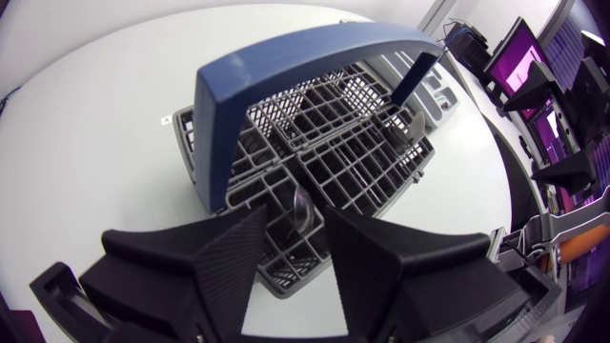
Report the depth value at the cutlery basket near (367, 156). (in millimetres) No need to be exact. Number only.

173

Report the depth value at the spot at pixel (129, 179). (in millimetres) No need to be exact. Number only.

211

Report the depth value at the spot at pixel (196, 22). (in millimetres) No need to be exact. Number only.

410

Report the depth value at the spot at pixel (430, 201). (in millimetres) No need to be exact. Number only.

325

